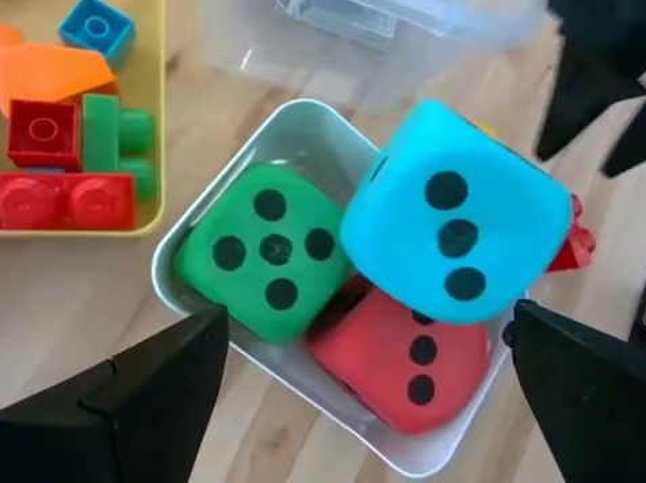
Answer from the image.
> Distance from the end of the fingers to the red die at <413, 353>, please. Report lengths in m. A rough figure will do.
Roughly 0.15 metres.
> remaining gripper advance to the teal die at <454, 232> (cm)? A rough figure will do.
Roughly 8 centimetres.
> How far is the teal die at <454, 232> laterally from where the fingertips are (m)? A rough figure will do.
Right 0.04 metres.
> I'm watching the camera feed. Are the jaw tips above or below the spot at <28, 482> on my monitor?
Above.
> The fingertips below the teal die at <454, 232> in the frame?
Yes.
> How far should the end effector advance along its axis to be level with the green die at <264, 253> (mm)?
Roughly 116 millimetres.
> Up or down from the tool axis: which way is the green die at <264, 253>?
Down.
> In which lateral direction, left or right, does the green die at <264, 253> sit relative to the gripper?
Left.
